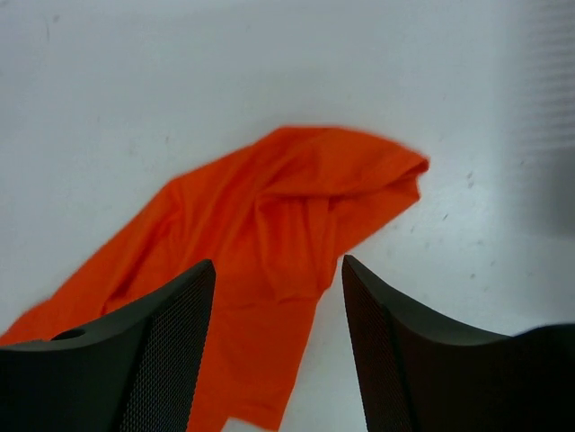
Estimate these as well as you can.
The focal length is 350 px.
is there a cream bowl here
No.
Pixel [475, 222]: how much farther than pixel [368, 358] in mm?
213 mm.
Find the distance between the shirt @ [270, 217] and the camera. I need it in mm.
339 mm.
